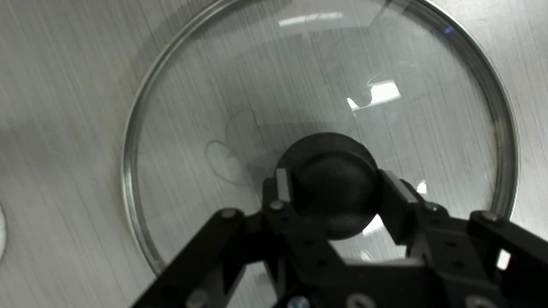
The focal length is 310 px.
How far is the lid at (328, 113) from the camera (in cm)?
19.7
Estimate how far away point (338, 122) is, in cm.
20.3
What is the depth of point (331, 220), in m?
0.157
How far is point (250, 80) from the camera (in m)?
0.202
